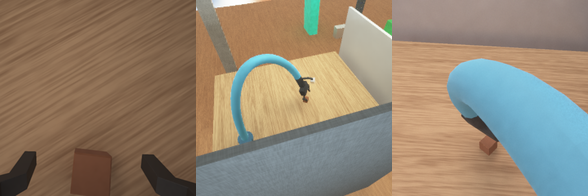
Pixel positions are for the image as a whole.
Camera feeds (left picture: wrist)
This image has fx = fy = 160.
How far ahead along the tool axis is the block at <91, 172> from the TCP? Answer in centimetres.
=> That'd be 1.1 centimetres.
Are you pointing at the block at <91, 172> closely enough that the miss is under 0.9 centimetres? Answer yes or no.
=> No.
